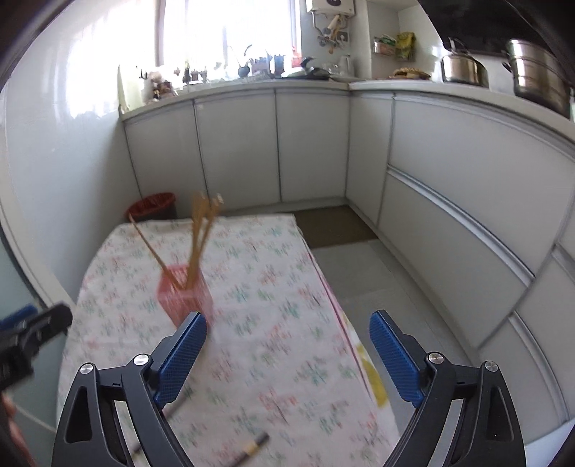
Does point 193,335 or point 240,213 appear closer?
point 193,335

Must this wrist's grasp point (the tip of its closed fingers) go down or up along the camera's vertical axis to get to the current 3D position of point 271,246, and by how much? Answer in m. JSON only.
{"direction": "up", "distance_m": 0.051}

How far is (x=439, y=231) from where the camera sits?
24.36 inches

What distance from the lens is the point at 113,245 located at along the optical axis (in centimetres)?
52.3

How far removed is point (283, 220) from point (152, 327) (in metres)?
0.446

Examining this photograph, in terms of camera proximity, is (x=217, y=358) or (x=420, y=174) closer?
(x=217, y=358)

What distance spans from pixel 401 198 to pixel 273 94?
2.515 feet

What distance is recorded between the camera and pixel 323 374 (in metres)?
0.290

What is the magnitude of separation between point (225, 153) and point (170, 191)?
1.208ft

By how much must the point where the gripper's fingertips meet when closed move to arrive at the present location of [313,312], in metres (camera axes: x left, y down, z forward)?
(-0.042, 0.071, 0.256)

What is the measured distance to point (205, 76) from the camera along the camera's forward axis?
1125 millimetres

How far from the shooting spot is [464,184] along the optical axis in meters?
0.467

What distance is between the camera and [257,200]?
3.991ft

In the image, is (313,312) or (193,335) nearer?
(193,335)

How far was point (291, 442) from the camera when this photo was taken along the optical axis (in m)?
0.209

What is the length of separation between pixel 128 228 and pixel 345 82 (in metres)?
1.259

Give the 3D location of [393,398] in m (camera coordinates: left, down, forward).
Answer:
(-0.301, 0.422, 0.485)

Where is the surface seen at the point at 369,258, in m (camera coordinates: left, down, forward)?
(-0.374, 0.028, 0.980)

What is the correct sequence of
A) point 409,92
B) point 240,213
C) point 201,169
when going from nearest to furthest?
point 409,92, point 201,169, point 240,213

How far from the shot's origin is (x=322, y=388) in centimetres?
27.2

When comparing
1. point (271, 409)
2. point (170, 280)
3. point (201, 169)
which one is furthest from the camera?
point (201, 169)

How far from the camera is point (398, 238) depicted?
0.878 metres

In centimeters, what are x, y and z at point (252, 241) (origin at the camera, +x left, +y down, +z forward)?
(9.4, -2.8, 56.0)

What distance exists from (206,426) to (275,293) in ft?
0.907

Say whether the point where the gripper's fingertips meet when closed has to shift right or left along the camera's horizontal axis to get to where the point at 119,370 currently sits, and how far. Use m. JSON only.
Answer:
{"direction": "left", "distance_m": 0.065}

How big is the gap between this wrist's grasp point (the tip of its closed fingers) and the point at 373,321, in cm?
4.9

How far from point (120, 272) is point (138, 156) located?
766 mm
